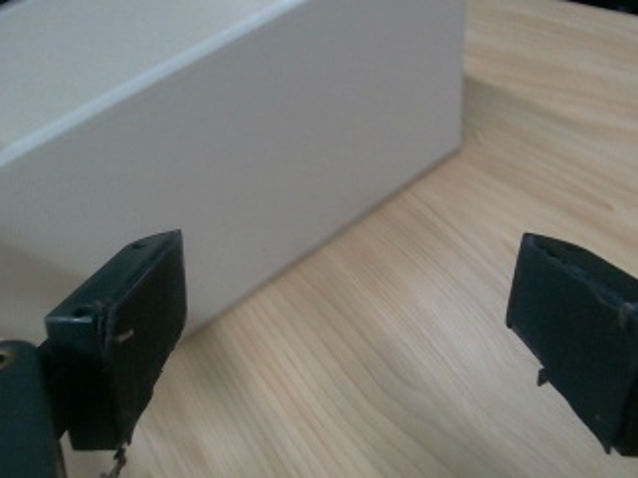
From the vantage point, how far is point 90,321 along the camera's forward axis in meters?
0.062

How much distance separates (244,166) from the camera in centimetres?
20.7

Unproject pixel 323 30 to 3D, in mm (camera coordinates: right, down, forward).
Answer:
(2, -92, 191)

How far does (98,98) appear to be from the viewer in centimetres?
34.2

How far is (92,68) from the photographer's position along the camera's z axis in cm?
32.8

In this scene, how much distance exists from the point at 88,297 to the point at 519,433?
7.37 inches

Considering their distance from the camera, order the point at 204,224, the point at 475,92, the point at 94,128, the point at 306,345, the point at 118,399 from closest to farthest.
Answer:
the point at 118,399 → the point at 94,128 → the point at 204,224 → the point at 306,345 → the point at 475,92

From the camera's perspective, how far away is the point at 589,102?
0.307 metres

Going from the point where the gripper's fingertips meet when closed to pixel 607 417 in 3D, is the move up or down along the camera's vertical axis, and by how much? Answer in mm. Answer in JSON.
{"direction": "down", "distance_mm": 22}

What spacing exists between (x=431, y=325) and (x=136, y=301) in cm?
18.2

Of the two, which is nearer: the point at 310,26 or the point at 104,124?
the point at 104,124

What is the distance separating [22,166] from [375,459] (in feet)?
0.607

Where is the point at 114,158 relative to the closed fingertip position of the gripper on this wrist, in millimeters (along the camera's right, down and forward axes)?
(-86, -38, 55)

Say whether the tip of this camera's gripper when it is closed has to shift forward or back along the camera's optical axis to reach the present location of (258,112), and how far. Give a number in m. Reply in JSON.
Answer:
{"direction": "forward", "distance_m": 0.082}

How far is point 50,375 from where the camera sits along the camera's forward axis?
64mm

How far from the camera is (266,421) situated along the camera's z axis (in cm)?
21.3

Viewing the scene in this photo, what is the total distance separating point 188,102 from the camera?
6.82 inches

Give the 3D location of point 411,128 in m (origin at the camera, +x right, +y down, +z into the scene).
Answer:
(0.055, -0.066, 0.262)

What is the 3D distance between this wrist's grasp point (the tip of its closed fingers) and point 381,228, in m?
0.166

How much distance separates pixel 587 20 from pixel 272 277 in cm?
34.5

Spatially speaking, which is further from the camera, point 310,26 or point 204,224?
point 204,224

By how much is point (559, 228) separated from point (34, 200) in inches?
10.16

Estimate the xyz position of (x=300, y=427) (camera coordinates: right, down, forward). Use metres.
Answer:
(-0.009, 0.091, 0.208)

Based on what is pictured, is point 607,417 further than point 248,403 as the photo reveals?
No

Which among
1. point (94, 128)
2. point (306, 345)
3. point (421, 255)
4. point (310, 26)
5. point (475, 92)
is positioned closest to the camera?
point (94, 128)

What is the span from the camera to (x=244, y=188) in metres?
0.214

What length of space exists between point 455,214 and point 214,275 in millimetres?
150
